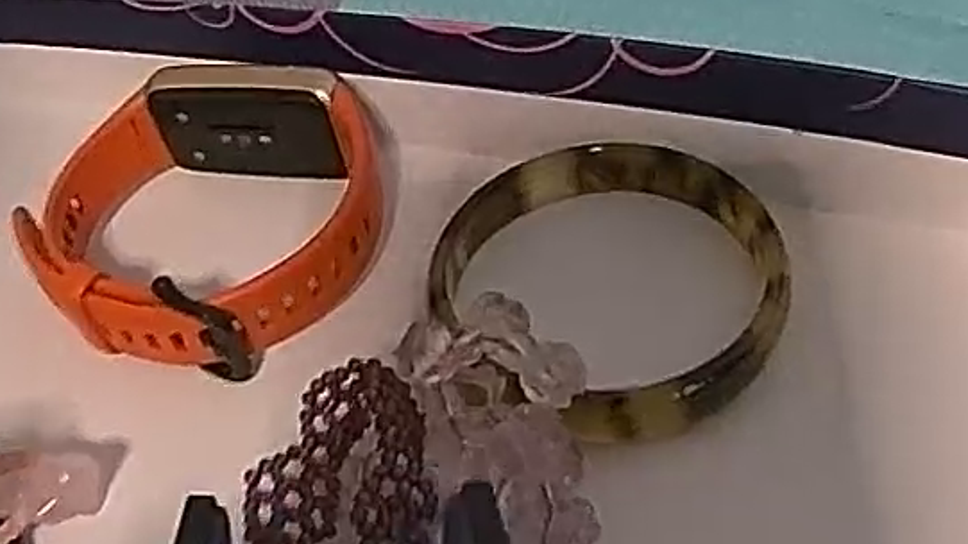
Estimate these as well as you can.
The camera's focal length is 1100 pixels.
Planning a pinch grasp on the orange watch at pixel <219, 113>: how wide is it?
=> 2.7 inches
